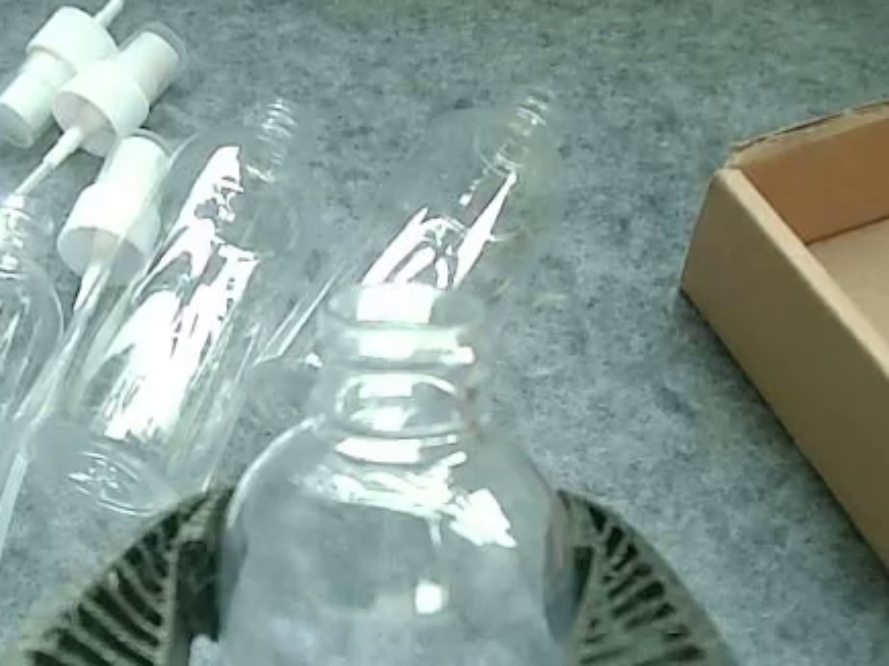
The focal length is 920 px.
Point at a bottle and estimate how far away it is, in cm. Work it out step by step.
Position in the image: (399, 593)
Endpoints: (221, 556), (569, 556)
Size in the image = 569 - 221 = 348 px
Actual size ≈ 4.4 cm
Depth = focal length · actual size / size in the image = 920 · 4.4 / 348 = 11.6 cm
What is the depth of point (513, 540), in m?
0.113
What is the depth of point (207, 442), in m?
0.216
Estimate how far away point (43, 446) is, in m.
0.218
